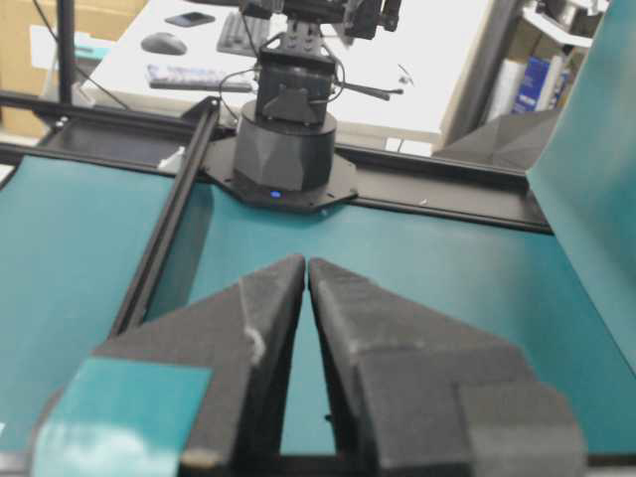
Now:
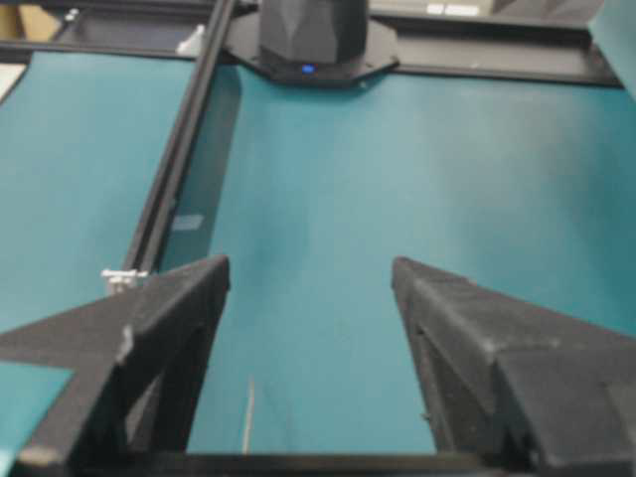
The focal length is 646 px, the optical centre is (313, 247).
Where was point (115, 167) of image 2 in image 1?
[92, 270]
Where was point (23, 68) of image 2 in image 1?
[12, 168]
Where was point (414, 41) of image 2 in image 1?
[372, 176]
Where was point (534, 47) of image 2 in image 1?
[477, 190]
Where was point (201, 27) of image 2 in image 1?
[182, 148]
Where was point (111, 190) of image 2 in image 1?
[87, 291]
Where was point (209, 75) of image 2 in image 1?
[186, 192]
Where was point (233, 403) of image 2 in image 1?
out of view
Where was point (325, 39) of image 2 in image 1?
[293, 169]
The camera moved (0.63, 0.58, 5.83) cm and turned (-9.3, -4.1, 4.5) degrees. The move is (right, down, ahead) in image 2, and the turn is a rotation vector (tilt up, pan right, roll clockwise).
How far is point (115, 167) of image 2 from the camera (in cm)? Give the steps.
In image 1: (92, 270)
Lens distortion: small
Without the rotation = (92, 270) rotated by (9.3, 4.1, -4.5) degrees = (140, 181)
Disparity in x = 140 - 115 = 25 px
Pixels from centre = 140 - 313 = -173 px
Depth = (focal length * move right - pixels from centre * move ahead) / disparity = (646 * 0.63 - (-173) * 5.83) / 25 = (406.98 - (-1008.59)) / 25 = 1415.57 / 25 = 56.6 cm
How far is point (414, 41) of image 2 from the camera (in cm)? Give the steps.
In image 1: (372, 176)
Lens distortion: small
Without the rotation = (372, 176) rotated by (9.3, 4.1, -4.5) degrees = (412, 59)
Disparity in y = 59 - 41 = 18 px
Pixels from centre = 59 - 247 = -188 px
Depth = (focal length * move down - pixels from centre * move ahead) / disparity = (646 * 0.58 - (-188) * 5.83) / 18 = (374.68 - (-1096.04)) / 18 = 1470.72 / 18 = 81.7 cm
